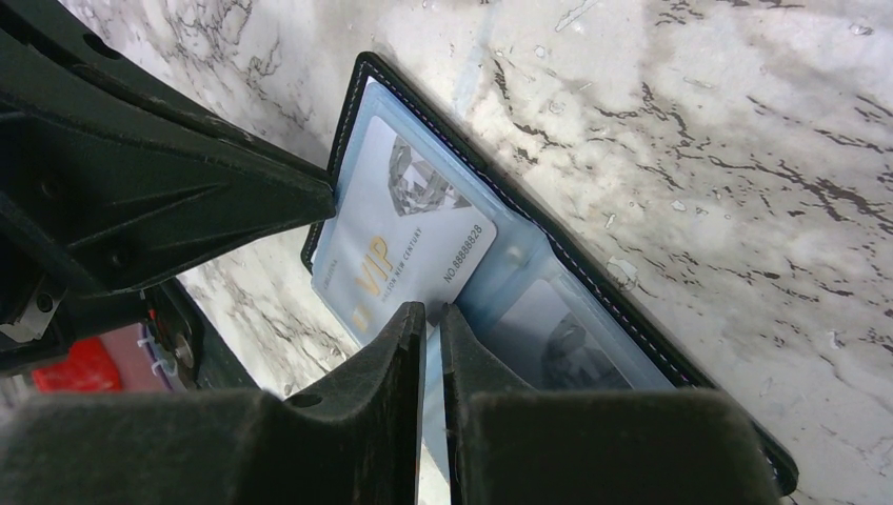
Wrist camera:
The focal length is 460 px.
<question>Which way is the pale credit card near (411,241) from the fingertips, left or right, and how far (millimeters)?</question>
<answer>7 millimeters left</answer>
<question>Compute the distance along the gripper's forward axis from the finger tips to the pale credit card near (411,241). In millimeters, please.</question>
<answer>about 19 millimeters</answer>
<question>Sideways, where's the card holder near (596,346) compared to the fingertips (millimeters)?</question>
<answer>43 millimeters right</answer>
